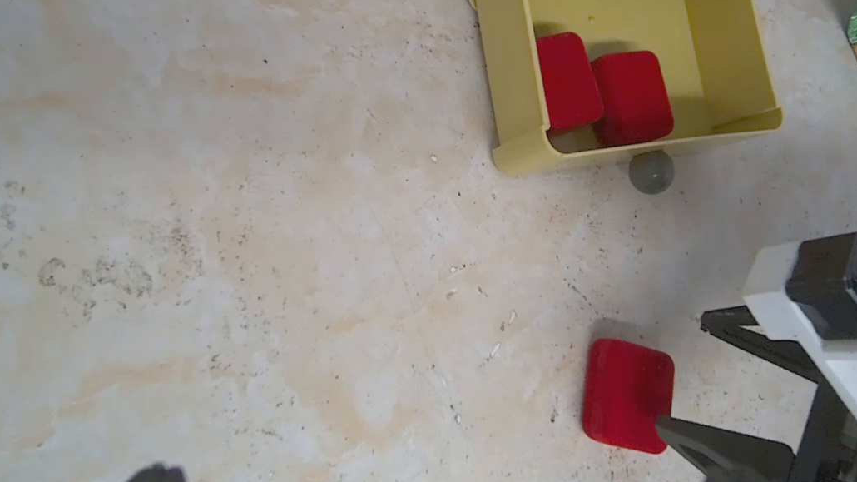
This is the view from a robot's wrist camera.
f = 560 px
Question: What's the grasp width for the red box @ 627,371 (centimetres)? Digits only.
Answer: 5.4

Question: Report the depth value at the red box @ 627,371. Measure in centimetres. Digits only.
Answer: 34.2

